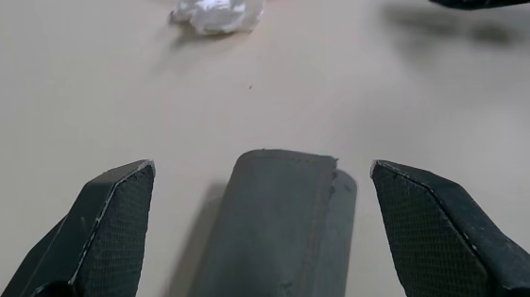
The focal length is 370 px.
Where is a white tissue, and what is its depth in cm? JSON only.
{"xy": [229, 3], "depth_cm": 27.5}
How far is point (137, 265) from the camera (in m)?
0.09
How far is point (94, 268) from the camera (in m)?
0.06
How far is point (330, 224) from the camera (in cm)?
15.5
